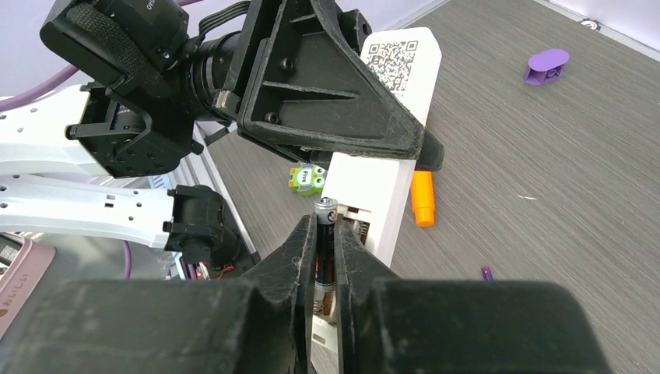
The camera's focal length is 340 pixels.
- Tell me whether the orange marker is left or right of the end effector.
- For the orange marker, it's right.
- How far does the hand need to go straight ahead to be even with the orange marker?
- About 8.3 inches along the axis.
- Distance from the end of the fingers to the dark battery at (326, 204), please.
- About 0.5 inches from the dark battery.
